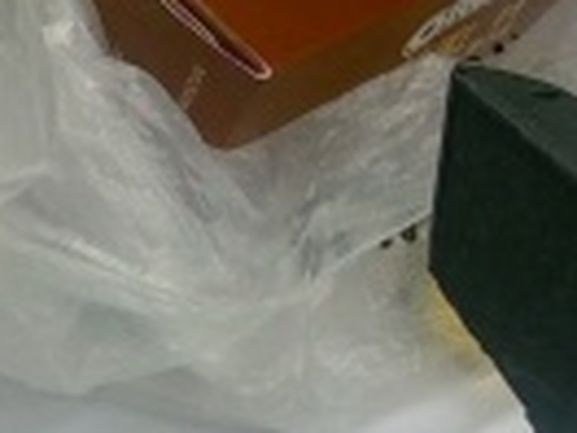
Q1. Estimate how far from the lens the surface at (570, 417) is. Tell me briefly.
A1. It's roughly 9.0 cm from the lens.

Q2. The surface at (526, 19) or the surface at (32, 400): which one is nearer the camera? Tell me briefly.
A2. The surface at (32, 400) is nearer the lens.

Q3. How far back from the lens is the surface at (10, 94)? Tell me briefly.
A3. Looks like 13.2 cm.

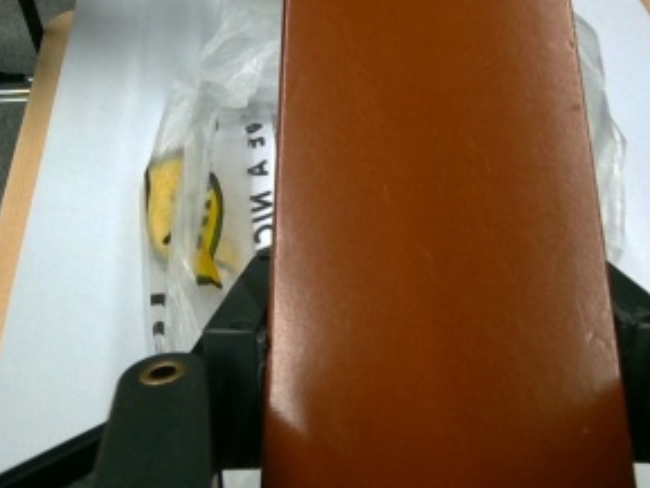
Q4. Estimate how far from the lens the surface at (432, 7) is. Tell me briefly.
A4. It's roughly 8.2 cm from the lens.

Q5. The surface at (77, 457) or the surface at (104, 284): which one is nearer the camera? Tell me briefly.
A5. The surface at (77, 457) is nearer the lens.

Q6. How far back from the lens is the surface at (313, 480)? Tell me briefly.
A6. Looks like 6.6 cm.

